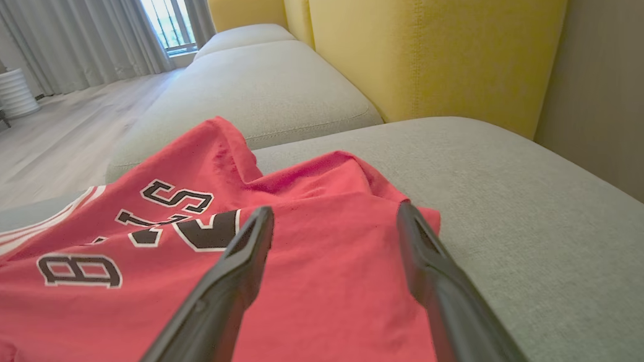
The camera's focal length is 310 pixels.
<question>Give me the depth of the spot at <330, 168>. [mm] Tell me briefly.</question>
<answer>281 millimeters from the camera.</answer>
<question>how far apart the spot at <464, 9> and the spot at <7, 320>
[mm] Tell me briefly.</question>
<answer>They're about 644 millimeters apart.</answer>
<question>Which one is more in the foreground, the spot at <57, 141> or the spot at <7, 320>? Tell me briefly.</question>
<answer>The spot at <7, 320>, I think.</answer>
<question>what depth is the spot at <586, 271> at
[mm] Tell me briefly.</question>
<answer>Close to 195 millimeters.</answer>
